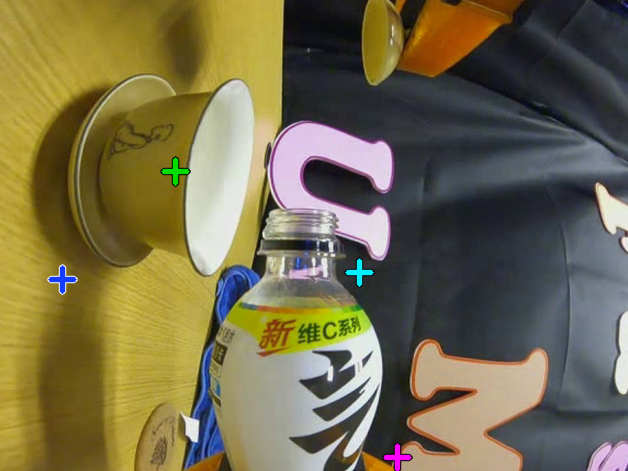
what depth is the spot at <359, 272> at 25.9 inches
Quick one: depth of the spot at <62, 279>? 3.9 inches
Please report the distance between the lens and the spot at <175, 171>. 3.3 inches
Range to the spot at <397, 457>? 19.7 inches
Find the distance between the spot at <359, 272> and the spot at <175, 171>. 23.4 inches
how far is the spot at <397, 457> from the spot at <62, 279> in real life 25.2 inches
